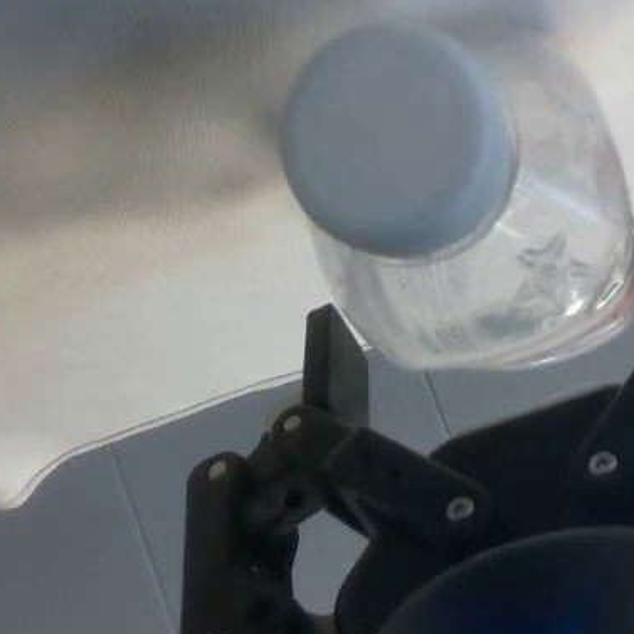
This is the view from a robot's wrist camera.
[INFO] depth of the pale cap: 142 millimetres
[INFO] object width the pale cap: 32 millimetres
